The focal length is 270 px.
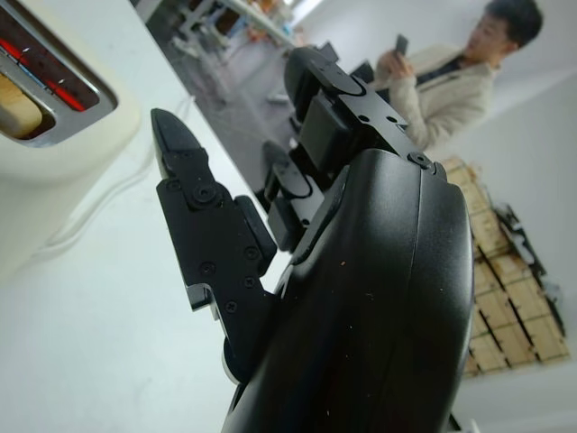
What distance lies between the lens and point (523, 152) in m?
2.175

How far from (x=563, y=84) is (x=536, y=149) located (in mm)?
512

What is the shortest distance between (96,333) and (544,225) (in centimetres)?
301.6

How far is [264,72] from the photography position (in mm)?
2744

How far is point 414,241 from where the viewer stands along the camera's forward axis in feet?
0.203

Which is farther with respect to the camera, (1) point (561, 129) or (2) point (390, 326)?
(1) point (561, 129)

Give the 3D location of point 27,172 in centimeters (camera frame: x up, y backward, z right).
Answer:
(1.8, -12.0, -11.4)

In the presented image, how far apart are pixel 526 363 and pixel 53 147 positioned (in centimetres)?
333.7

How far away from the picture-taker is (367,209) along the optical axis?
63 mm

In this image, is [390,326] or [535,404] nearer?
[390,326]

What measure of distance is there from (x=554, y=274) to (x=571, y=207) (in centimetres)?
55.4

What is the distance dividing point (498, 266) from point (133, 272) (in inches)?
110.71

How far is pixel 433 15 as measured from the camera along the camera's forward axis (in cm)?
253.1

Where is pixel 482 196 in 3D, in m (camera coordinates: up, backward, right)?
(0.129, -2.257, 1.707)

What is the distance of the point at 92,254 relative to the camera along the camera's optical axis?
27.6 centimetres

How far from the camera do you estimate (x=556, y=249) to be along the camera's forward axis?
7.007 feet

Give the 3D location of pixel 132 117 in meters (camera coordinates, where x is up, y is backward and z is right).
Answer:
(0.062, -0.179, -0.097)

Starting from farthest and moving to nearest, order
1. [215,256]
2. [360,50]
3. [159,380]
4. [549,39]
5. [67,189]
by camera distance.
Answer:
[360,50]
[549,39]
[159,380]
[67,189]
[215,256]

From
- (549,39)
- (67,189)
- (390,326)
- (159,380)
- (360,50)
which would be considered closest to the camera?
(390,326)

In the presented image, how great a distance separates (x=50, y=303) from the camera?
230mm

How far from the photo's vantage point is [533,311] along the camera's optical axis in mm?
2164

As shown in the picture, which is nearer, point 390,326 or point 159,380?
point 390,326

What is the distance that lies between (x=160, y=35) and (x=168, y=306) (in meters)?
2.358
